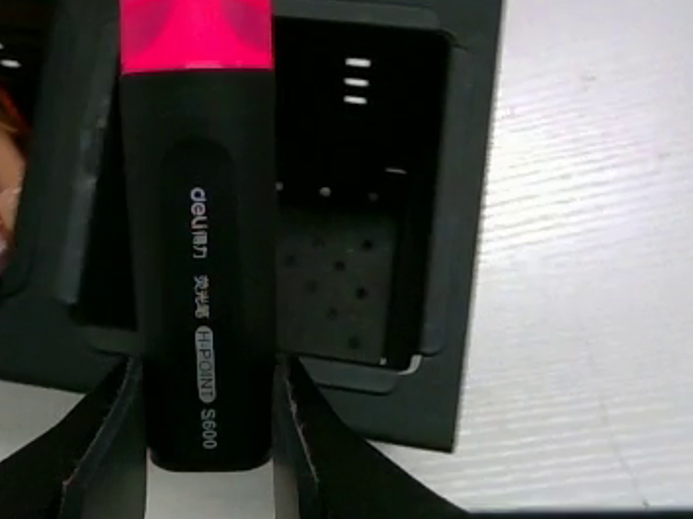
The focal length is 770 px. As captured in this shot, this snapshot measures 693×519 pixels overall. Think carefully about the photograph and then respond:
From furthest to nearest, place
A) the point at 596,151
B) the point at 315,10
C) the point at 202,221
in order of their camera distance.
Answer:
the point at 596,151
the point at 315,10
the point at 202,221

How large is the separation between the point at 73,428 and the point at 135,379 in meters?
0.02

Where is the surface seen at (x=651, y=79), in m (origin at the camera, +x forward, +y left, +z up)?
(0.317, -0.116, 0.070)

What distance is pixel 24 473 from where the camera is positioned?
0.09 m

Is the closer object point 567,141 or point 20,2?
point 20,2

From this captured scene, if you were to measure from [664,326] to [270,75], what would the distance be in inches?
8.64

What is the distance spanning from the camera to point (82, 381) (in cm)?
16.3

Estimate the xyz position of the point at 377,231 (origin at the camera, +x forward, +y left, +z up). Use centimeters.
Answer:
(28.8, -1.1, 1.0)

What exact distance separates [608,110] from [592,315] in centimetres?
8.0

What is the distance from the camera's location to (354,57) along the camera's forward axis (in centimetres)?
19.6

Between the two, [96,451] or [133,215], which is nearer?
[96,451]

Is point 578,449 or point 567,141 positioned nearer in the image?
point 578,449

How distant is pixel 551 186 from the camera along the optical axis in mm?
308

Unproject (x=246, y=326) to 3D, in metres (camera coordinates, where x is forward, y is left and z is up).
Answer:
(0.132, 0.017, -0.012)

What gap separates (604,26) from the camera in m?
0.32

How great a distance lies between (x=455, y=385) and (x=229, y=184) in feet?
0.22

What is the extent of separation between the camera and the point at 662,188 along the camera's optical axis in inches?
12.15

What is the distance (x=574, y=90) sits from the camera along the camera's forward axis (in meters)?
0.32

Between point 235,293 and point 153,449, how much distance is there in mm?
33

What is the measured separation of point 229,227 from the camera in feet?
0.42

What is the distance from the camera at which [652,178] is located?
30.9 cm

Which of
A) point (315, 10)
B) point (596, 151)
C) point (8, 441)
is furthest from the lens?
point (596, 151)

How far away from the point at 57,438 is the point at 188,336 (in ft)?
0.12
